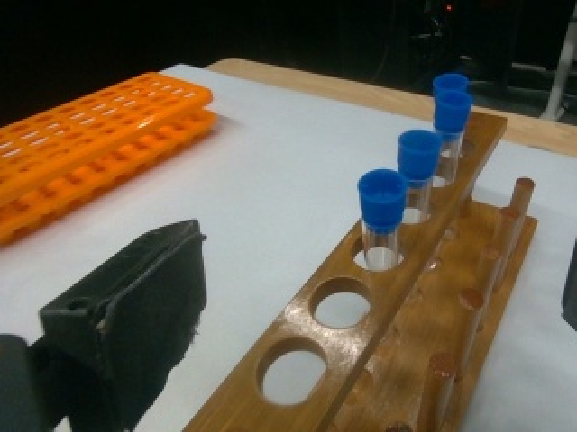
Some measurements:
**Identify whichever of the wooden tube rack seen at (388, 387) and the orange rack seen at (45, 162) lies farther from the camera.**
The orange rack.

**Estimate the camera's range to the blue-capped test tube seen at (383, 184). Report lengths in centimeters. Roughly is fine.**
13 cm.

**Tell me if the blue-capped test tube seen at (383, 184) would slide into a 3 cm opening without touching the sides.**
Yes.

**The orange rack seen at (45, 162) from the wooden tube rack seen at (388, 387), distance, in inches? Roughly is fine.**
13 in.

